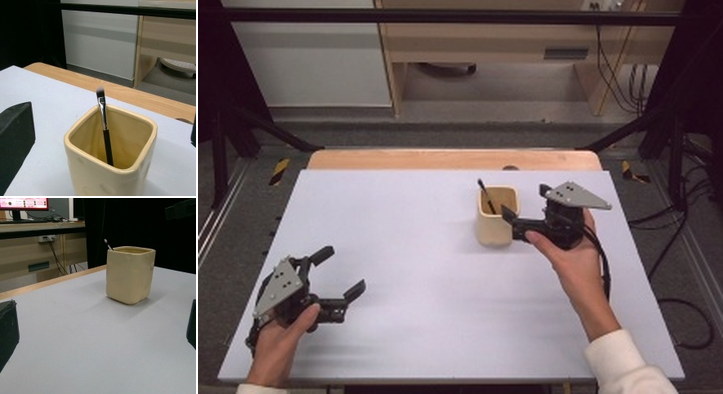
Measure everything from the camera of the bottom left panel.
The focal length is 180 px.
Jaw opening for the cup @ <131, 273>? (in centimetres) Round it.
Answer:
10
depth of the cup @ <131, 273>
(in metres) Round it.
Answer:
0.34
